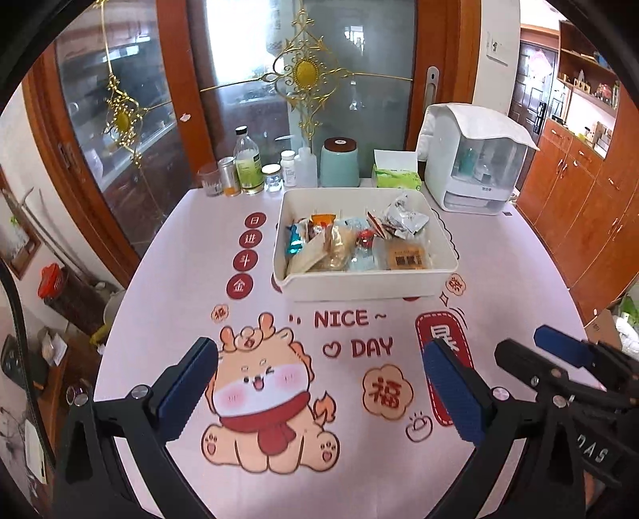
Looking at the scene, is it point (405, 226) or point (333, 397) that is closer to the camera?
point (333, 397)

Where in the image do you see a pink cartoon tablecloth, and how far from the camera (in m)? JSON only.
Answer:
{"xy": [319, 399], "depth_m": 0.327}

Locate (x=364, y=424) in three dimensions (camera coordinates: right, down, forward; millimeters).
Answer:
(66, 221, 299)

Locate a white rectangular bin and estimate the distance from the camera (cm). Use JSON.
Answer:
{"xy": [359, 285], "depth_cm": 39.3}

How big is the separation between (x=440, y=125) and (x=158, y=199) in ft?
3.321

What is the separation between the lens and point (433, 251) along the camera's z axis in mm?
460

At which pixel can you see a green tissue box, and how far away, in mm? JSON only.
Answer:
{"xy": [395, 171], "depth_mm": 604}

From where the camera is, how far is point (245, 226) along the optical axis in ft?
1.894

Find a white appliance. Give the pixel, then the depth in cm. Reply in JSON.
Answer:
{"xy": [476, 159], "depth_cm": 48.1}

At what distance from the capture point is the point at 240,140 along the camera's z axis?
55.8cm

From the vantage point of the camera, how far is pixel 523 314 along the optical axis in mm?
387

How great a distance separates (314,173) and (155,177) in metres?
0.616

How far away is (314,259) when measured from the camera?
0.423 meters

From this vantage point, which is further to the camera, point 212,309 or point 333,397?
point 212,309

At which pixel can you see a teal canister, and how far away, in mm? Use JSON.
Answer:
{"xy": [340, 163], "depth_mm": 586}

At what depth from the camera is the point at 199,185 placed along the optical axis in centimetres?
71.6

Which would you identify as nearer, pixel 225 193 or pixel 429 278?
pixel 429 278

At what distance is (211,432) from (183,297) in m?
0.274

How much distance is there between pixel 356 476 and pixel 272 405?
165mm

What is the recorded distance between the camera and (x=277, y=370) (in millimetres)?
357

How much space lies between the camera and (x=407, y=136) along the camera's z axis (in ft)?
2.043

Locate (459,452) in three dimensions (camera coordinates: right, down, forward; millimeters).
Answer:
(215, 274, 248)
